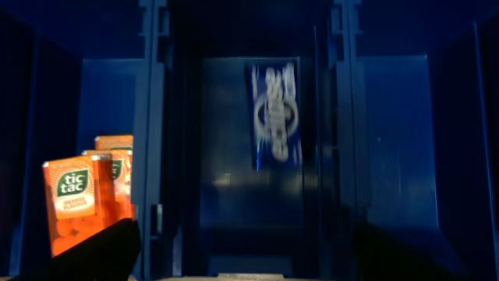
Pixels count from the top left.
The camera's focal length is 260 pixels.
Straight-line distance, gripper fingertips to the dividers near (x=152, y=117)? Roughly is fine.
Approximately 7 cm
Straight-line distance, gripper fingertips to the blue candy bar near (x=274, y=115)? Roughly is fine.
Approximately 10 cm
